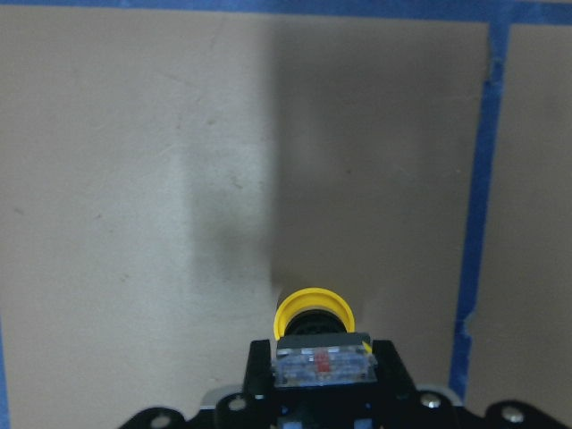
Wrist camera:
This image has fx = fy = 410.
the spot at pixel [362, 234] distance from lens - 20.7 cm
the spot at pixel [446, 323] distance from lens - 21.8 cm
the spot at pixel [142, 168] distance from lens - 19.5 cm
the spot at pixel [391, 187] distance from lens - 20.3 cm
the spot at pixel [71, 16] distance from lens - 18.2 cm
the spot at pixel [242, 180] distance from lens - 19.9 cm
